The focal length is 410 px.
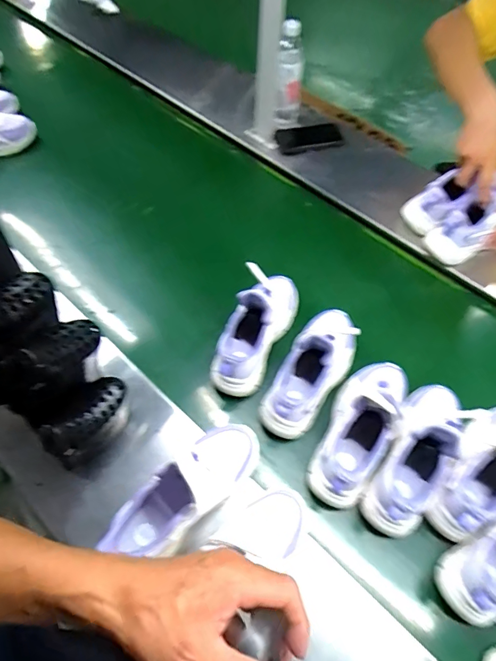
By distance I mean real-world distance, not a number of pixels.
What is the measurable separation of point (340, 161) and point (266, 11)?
0.353 meters

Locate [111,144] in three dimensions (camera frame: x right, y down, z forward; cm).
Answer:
(-37.6, -51.2, 113.9)

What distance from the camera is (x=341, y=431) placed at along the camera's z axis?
60.1cm

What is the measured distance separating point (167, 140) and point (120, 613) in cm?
115.7

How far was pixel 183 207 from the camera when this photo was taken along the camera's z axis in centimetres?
92.1

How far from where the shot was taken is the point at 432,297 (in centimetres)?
79.9

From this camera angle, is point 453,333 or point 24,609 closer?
point 24,609

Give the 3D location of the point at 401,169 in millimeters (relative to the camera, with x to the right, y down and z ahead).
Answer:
(366, -384, 986)

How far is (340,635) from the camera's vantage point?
0.531 metres

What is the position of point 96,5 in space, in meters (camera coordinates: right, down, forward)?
(-0.486, -1.041, 1.323)

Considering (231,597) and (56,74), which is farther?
(56,74)

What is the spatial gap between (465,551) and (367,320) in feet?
1.285

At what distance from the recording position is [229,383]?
675mm

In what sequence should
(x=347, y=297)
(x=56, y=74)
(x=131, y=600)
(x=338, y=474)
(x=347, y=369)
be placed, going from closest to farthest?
(x=131, y=600) < (x=338, y=474) < (x=347, y=369) < (x=347, y=297) < (x=56, y=74)

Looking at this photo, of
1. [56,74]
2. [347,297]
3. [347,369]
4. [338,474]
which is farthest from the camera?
[56,74]

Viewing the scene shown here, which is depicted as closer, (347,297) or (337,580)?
(337,580)

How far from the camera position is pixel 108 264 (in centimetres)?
109.4

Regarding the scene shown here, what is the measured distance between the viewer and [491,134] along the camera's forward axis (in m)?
0.701

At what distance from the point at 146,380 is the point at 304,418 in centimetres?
26.7

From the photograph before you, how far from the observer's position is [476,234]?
0.772 meters

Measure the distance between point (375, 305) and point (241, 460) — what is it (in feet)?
1.297

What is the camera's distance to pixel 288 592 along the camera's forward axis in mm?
288

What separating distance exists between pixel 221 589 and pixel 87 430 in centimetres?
35.0
